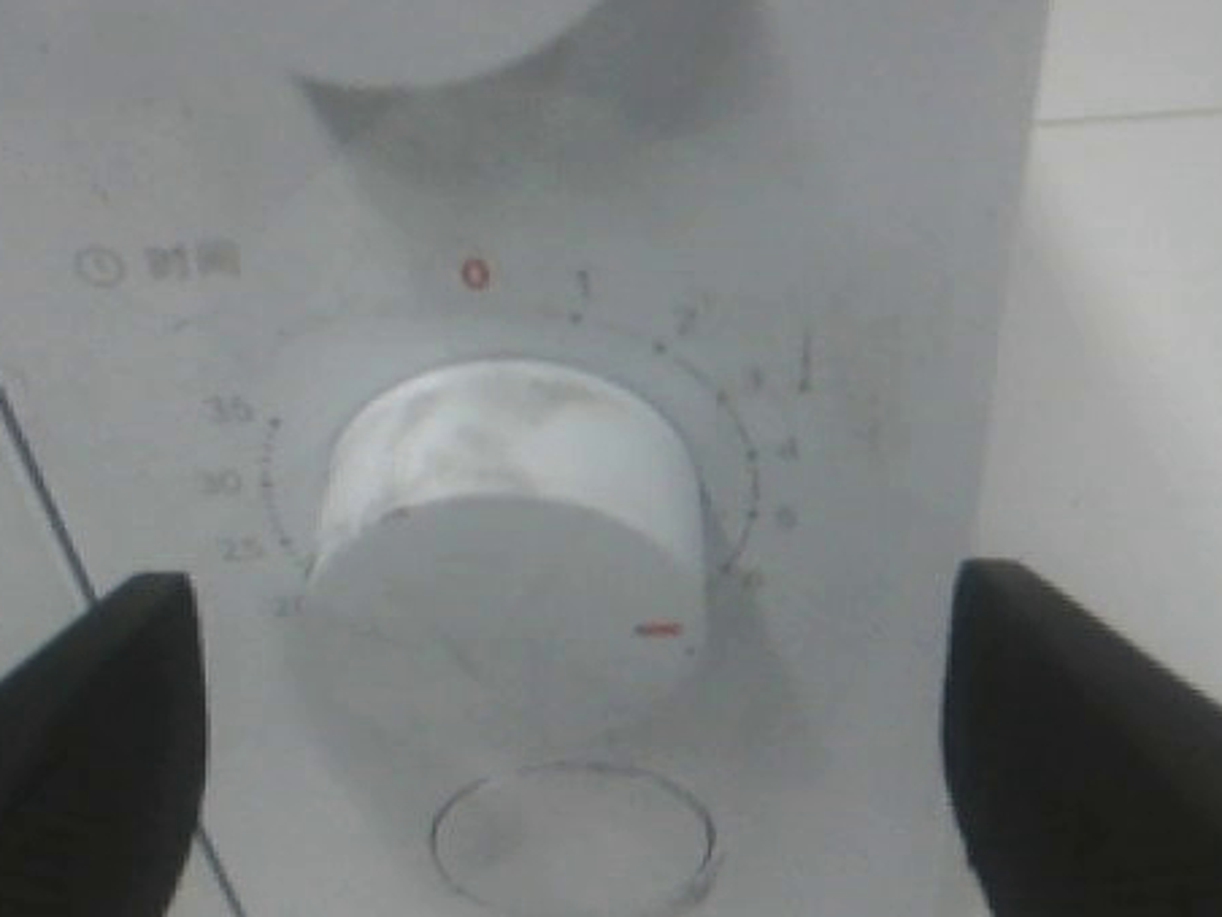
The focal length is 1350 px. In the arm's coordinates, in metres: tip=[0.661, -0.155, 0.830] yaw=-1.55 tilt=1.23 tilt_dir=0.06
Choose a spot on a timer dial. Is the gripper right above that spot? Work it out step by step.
Timer dial: at (515, 561)
Going straight down, the gripper lands at: (568, 658)
Gap right in the picture ≈ -0.003 m
Gap up in the picture ≈ 0.003 m
Picture right, in the arm's axes = (cos(yaw), sin(yaw)) = (cos(-1.55), sin(-1.55)) = (0.021, -1.000)
Picture up, in the arm's axes = (-sin(yaw), cos(yaw)) = (1.000, 0.021)
Move = gap right · picture right + gap up · picture up = -0.003 · (0.021, -1.000) + 0.003 · (1.000, 0.021) = (0.003, 0.003) m
Target = tip + move = (0.661, -0.155) + (0.003, 0.003) = (0.664, -0.152) m
Length of the move = √(0.003² + 0.003²) = 0.004 m
Lined up (within 0.02 m)? 0.004 < 0.02, so yes
